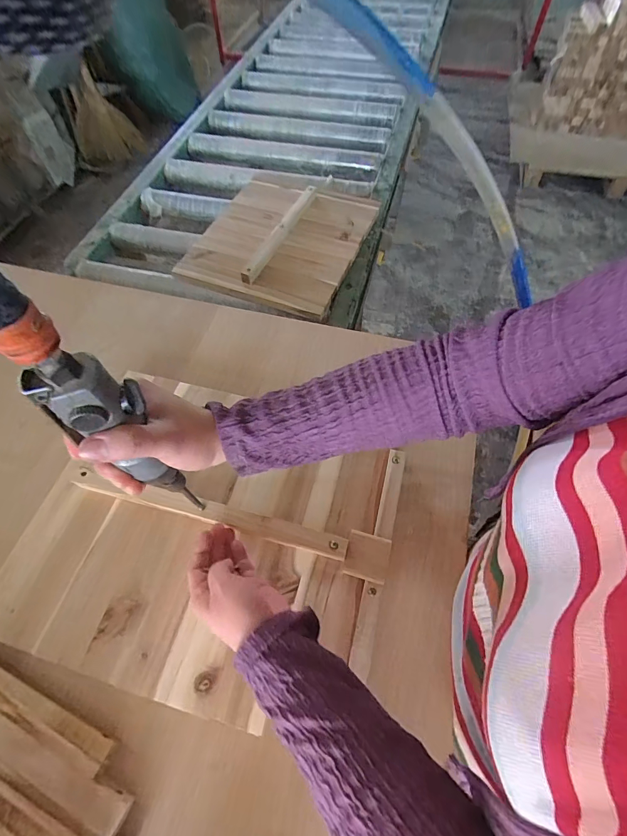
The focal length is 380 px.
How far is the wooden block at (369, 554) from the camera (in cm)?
42.2
